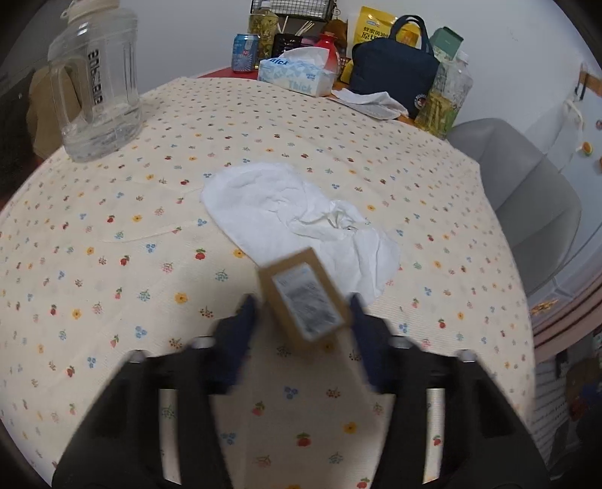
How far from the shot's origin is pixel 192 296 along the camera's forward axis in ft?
0.402

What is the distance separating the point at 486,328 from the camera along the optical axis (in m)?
0.146

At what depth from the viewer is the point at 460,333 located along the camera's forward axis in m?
0.140

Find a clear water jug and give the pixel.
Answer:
(97,78)

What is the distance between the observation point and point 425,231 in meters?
0.202

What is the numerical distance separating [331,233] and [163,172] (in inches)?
6.30

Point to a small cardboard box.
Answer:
(304, 297)

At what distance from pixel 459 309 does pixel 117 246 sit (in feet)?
0.878

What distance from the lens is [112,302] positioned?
105 millimetres

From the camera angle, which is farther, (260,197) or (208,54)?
(208,54)

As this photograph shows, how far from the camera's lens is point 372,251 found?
0.151 metres

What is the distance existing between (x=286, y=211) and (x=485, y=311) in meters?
0.199

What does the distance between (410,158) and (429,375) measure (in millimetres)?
313

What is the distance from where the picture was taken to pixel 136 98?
0.619ft

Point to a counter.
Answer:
[112, 233]

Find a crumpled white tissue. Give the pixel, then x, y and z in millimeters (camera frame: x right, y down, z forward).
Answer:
[296, 221], at (-3, -15, 156)

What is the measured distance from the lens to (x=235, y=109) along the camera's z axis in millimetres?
285

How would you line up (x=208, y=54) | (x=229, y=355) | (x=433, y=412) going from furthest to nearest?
(x=208, y=54) → (x=433, y=412) → (x=229, y=355)

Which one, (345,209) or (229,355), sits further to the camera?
(345,209)

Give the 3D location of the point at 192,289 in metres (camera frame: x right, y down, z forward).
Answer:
(-0.064, 0.027, 0.125)

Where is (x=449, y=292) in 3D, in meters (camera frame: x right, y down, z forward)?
(0.123, 0.041, 0.162)
